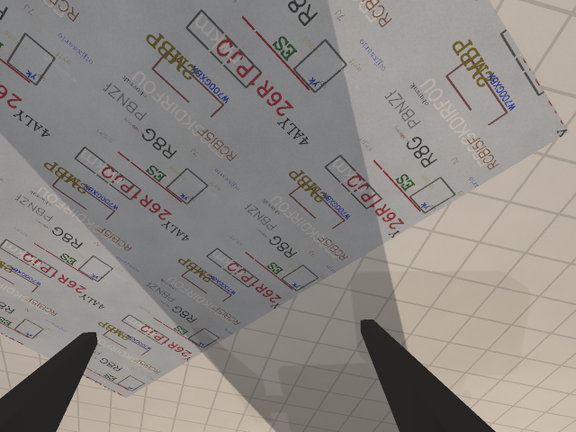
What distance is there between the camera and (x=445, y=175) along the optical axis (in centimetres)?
17.9

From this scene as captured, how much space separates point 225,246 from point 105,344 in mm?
114

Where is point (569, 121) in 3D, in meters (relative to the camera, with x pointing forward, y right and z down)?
(0.166, 0.105, -0.035)

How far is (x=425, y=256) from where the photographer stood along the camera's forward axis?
206 millimetres

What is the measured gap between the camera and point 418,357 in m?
0.25

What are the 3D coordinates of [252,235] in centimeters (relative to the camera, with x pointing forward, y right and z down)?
(19.8, -1.7, 0.9)

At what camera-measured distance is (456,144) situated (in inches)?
6.70

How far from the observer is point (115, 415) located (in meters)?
0.30

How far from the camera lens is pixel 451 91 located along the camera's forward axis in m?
0.16

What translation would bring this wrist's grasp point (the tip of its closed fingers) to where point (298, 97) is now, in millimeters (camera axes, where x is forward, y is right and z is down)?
(7, 25, -87)

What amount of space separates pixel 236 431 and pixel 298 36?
28.2cm

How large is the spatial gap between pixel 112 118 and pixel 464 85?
0.439ft

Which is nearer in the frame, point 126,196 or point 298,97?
point 298,97

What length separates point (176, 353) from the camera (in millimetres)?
254

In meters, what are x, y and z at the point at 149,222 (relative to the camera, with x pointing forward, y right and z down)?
(0.193, -0.066, 0.003)

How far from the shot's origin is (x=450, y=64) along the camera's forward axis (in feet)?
0.50

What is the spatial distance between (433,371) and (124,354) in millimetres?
191

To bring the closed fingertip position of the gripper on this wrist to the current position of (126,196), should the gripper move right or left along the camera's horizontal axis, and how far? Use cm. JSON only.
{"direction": "left", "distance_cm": 5.2}

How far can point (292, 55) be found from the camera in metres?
0.15

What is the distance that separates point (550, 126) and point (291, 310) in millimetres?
145

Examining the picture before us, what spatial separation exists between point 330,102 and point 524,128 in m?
0.07
